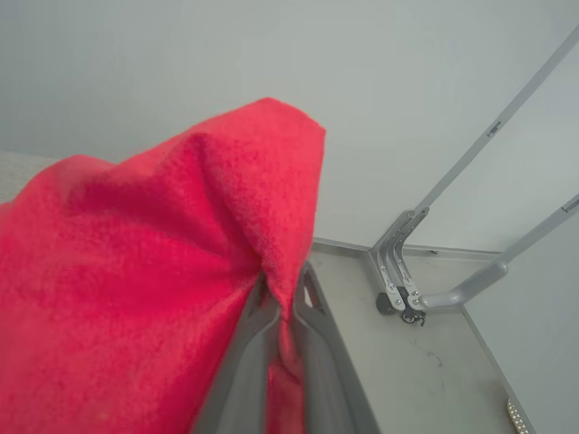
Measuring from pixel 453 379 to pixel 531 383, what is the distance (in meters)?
0.184

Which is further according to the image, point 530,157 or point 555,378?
point 530,157

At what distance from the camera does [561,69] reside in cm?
58.2

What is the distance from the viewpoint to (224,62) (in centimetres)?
50.5

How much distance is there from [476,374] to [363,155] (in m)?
0.703

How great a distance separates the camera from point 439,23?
51.3 centimetres

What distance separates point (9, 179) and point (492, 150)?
0.851m

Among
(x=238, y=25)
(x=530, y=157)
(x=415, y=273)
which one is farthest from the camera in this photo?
(x=415, y=273)

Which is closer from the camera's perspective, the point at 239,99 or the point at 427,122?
the point at 239,99

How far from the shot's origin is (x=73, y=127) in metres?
0.530

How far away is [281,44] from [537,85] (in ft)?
1.678

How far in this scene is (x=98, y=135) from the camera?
0.548 metres

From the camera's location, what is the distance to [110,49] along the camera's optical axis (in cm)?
46.1

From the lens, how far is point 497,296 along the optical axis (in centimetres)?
73.3

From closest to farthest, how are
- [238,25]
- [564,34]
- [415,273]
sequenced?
[238,25] → [564,34] → [415,273]

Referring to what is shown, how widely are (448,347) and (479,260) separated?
1.570ft

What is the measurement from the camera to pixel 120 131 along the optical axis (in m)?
0.549

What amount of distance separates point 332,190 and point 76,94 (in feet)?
1.748

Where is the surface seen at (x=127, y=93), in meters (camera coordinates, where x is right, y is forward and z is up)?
(-0.277, 0.509, 0.210)

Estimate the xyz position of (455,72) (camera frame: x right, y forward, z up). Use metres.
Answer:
(0.304, 0.570, 0.265)

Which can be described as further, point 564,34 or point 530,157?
point 530,157

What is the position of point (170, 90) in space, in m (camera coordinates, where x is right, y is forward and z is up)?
(-0.206, 0.518, 0.218)

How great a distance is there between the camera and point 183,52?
0.483m
